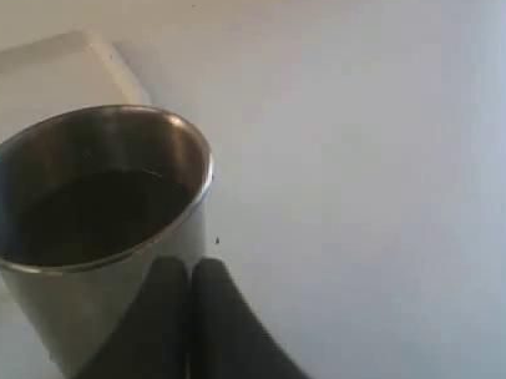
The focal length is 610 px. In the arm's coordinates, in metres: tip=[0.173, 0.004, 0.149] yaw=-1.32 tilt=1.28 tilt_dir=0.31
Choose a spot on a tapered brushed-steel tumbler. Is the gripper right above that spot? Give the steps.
Tapered brushed-steel tumbler: pixel (89, 197)
Going straight down, the gripper lands: below the image
Error right in the image ≈ -0.052 m
Error up in the image ≈ 0.123 m
Image right, in the arm's axes = (cos(yaw), sin(yaw)) = (cos(-1.32), sin(-1.32)) = (0.248, -0.969)
Image up, in the arm's axes = (-sin(yaw), cos(yaw)) = (0.969, 0.248)
Move = error right × image right + error up × image up = -0.052 × (0.248, -0.969) + 0.123 × (0.969, 0.248) = (0.106, 0.081) m
Goal = tip + move = (0.173, 0.004) + (0.106, 0.081) = (0.279, 0.085) m
Length of the move = √(0.106² + 0.081²) = 0.133 m
Lined up (within 0.02 m)? 0.133 ≥ 0.02, so no
